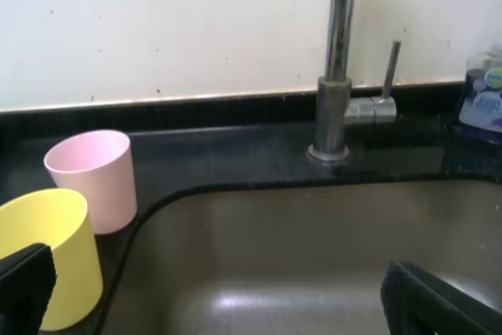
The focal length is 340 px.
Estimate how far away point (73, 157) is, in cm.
33.1
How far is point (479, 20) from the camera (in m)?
0.446
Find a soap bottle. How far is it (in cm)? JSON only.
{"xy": [500, 85], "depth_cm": 40.3}
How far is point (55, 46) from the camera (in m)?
0.458
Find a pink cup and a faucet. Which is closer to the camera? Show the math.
Pink cup: at (93, 177), depth ≈ 29.4 cm
Faucet: at (337, 65), depth ≈ 37.0 cm
Compare the depths: 29.4 < 37.0
Closer to the camera: pink cup
